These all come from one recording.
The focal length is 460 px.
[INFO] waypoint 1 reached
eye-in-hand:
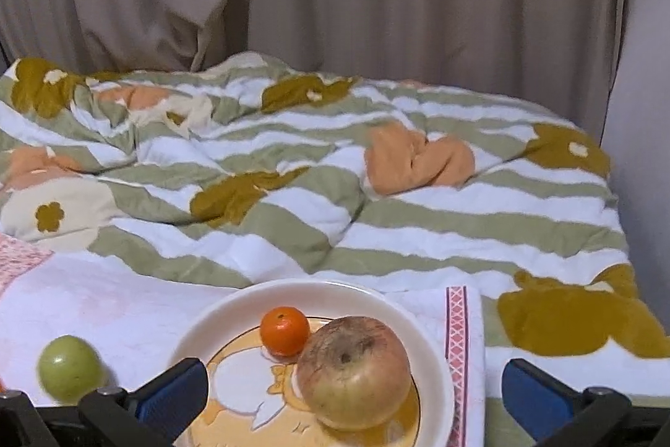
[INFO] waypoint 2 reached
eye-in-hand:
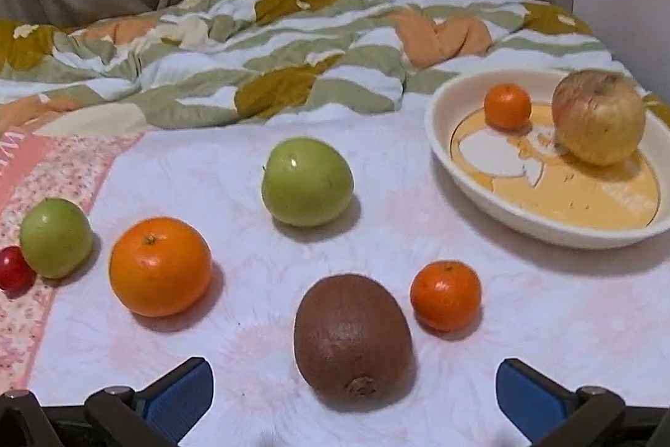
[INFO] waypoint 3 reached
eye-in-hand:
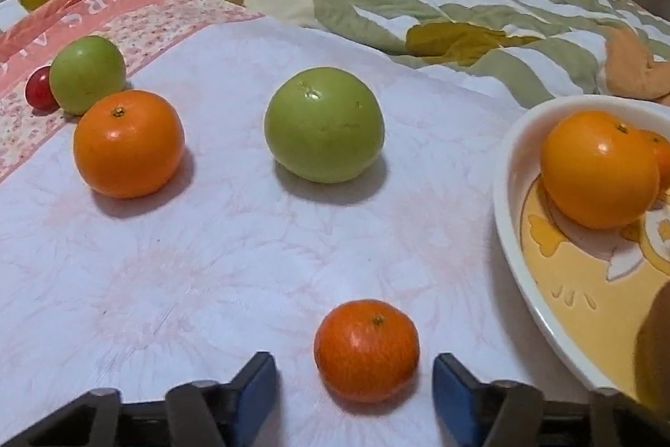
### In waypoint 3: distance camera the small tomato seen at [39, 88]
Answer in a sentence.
It's 256 mm away.

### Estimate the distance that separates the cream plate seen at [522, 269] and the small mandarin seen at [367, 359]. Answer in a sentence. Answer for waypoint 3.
I'd say 64 mm.

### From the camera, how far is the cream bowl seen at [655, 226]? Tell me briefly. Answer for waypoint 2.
Estimated at 229 mm.

